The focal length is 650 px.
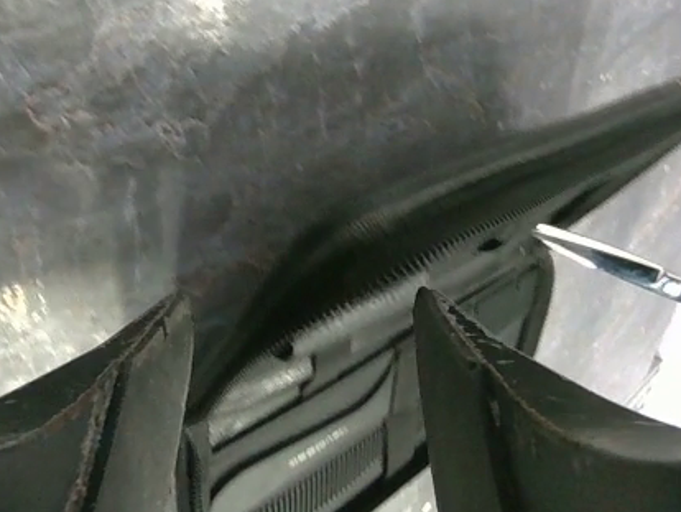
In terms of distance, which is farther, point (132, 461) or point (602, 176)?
point (602, 176)

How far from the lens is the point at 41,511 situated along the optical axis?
0.063 meters

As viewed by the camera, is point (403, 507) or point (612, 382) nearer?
point (403, 507)

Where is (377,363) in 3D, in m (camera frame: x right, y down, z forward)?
(0.014, 0.042, 0.255)

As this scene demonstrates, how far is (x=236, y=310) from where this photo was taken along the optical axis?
0.194 m

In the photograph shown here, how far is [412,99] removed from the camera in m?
0.212

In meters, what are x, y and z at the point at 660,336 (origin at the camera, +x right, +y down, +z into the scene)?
(0.355, 0.089, 0.735)

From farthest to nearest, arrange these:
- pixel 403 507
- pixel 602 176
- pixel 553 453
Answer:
1. pixel 403 507
2. pixel 602 176
3. pixel 553 453

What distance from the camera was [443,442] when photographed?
11.5 centimetres

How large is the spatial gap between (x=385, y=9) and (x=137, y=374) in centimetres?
13.1

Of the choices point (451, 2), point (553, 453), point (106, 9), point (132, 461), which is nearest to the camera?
point (553, 453)

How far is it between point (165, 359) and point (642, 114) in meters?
0.165

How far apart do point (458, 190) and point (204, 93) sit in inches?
2.50

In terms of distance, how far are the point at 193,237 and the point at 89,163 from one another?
0.126 ft

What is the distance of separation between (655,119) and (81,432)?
0.197 metres

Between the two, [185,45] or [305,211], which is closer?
[185,45]

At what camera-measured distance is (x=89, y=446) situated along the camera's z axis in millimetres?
77

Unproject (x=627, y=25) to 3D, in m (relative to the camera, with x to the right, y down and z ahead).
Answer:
(0.139, -0.112, 0.312)

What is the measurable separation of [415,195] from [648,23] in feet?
0.867

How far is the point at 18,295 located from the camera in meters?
0.139

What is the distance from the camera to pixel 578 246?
0.952ft

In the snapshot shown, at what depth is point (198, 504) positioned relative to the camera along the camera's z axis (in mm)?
205

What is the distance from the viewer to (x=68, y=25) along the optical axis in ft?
0.395
